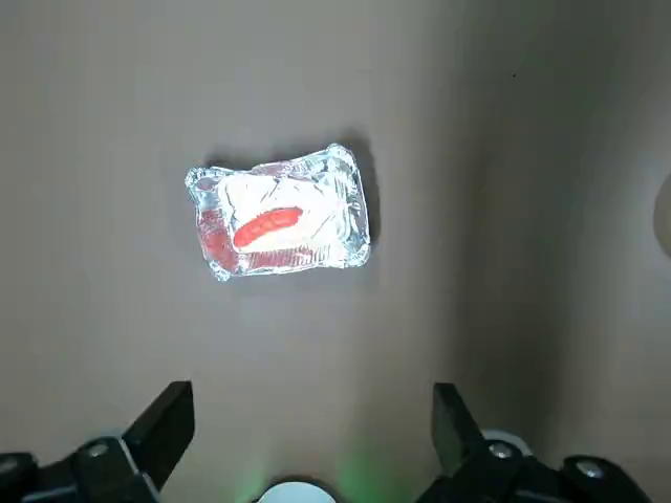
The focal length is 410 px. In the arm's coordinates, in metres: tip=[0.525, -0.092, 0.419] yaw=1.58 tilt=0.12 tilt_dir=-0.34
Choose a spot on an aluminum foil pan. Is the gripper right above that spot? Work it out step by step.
Aluminum foil pan: pixel (280, 213)
Going straight down, the gripper lands at: (348, 223)
Gap right in the image ≈ -0.093 m
Gap up in the image ≈ 0.013 m
Image right, in the arm's axes = (cos(yaw), sin(yaw)) = (cos(1.58), sin(1.58)) = (-0.009, 1.000)
Image up, in the arm's axes = (-sin(yaw), cos(yaw)) = (-1.000, -0.009)
Move = gap right × image right + gap up × image up = -0.093 × (-0.009, 1.000) + 0.013 × (-1.000, -0.009) = (-0.012, -0.093) m
Goal = tip + move = (0.525, -0.092) + (-0.012, -0.093) = (0.513, -0.185) m
Distance to move = √((-0.012)² + (-0.093)²) = 0.094 m
Lined up (within 0.02 m)? 0.094 ≥ 0.02, so no
